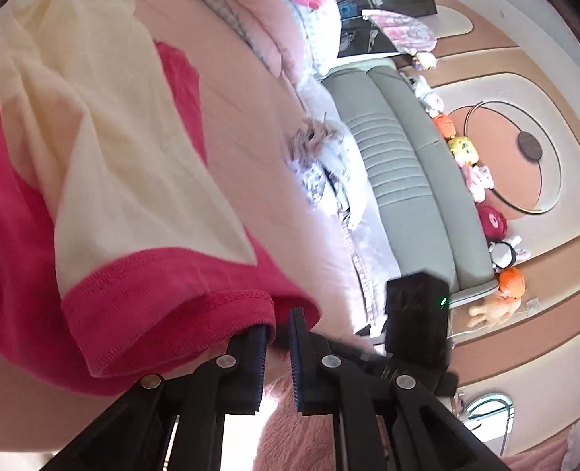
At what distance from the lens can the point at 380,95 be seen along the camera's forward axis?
1232 millimetres

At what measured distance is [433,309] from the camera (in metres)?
0.187

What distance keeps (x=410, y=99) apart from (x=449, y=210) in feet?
2.271

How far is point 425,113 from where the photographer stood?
3.712 ft

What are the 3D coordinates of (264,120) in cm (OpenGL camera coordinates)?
(-5.0, 23.8, -46.6)

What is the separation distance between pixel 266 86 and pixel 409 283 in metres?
0.589

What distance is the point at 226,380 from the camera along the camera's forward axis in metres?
0.069

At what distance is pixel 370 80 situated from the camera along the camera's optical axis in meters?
1.263

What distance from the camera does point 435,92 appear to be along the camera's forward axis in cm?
117.3

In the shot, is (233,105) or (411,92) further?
(411,92)

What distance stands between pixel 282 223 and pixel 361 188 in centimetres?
32.9

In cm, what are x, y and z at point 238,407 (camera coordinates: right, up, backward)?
(-1.5, -5.3, -6.1)

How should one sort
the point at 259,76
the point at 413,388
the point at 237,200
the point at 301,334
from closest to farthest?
the point at 413,388 → the point at 301,334 → the point at 237,200 → the point at 259,76

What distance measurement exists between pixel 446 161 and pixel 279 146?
3.404 ft

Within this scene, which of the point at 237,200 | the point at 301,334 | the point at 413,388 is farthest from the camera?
the point at 237,200

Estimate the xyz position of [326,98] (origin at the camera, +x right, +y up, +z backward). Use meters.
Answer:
(0.201, 0.723, -1.143)

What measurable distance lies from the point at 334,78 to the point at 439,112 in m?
0.678

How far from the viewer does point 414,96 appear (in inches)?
46.17

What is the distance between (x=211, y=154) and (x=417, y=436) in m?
0.317

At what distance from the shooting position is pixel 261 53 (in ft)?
1.999

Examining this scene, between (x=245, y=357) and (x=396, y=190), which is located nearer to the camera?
(x=245, y=357)

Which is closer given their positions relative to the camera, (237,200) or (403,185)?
(237,200)

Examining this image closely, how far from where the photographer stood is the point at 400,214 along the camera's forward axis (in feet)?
3.634
